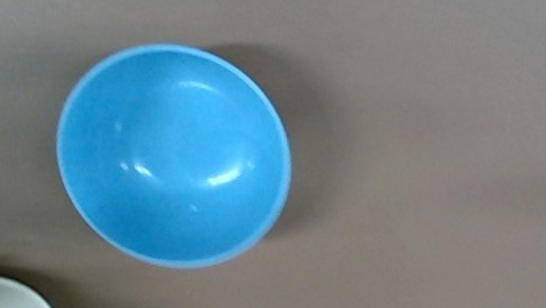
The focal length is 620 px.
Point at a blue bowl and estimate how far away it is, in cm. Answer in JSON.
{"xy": [173, 146], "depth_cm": 40.3}
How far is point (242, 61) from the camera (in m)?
0.396
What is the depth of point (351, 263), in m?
0.444
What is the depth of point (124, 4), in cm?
38.3
